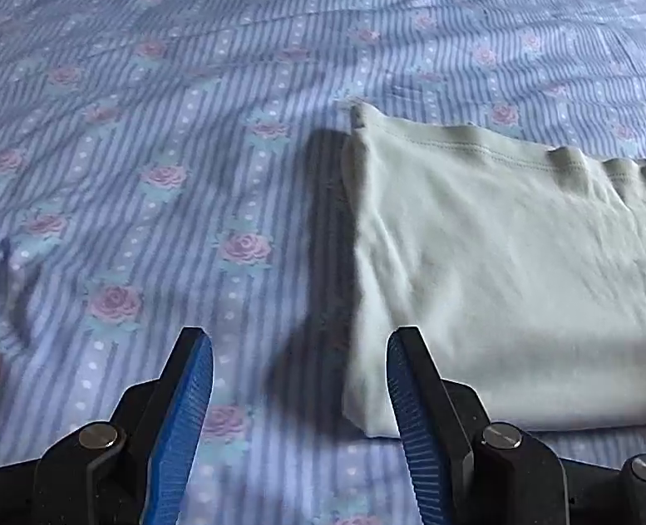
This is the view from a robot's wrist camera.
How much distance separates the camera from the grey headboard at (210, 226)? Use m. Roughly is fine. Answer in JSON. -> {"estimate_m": null}
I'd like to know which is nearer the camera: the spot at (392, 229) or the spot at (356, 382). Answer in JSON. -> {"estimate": "spot at (356, 382)"}
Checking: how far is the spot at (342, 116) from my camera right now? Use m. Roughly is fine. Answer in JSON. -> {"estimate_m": 0.31}
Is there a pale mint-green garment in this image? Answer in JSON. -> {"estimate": true}
